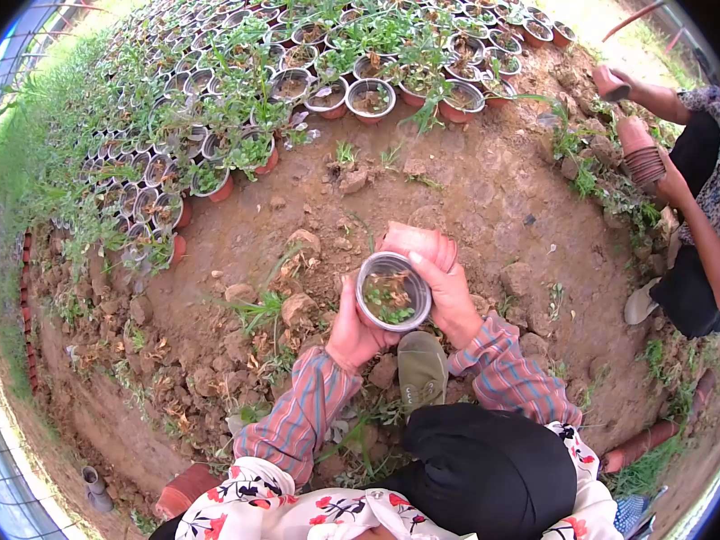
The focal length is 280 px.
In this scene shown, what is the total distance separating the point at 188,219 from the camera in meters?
0.582

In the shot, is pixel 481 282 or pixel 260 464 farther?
pixel 481 282

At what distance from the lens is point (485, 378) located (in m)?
0.304

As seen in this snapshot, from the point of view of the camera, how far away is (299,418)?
0.328 m

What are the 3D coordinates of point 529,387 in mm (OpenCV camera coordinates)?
(216, 143, 276)

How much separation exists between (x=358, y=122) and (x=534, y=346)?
2.036 feet

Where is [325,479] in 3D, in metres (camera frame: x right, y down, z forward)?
(-0.078, 0.505, 0.522)

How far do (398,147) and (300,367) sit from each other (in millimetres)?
473

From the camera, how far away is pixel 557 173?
52.8cm

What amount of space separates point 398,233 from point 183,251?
0.530 meters

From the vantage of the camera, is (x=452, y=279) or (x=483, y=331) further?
(x=452, y=279)

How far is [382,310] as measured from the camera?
0.340 meters

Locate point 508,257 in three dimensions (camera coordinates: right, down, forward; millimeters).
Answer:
(326, -31, 542)

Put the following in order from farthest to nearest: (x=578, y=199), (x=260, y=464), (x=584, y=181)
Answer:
(x=578, y=199), (x=584, y=181), (x=260, y=464)

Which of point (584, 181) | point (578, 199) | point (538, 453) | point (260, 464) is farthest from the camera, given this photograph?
point (578, 199)

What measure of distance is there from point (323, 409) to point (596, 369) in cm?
67.6

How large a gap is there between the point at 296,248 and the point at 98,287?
67.6 centimetres

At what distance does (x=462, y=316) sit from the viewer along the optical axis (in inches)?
12.67

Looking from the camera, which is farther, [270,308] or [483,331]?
[270,308]

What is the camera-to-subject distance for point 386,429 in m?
0.512

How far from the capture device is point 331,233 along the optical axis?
56.2 centimetres

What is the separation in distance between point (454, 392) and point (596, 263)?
1.612ft

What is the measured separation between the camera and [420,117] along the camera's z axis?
1.373ft
